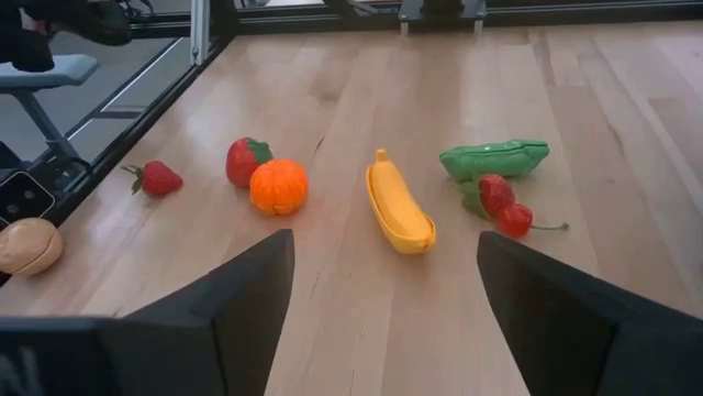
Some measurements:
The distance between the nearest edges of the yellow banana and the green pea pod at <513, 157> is 4.1 cm.
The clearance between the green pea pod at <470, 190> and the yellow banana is 4.7 cm.
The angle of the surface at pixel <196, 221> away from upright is 90 deg.
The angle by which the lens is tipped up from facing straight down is 44 deg.
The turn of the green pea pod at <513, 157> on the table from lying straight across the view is 5 deg.
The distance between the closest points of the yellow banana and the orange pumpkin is 5.5 cm.
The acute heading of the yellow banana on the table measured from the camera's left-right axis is 70 deg.
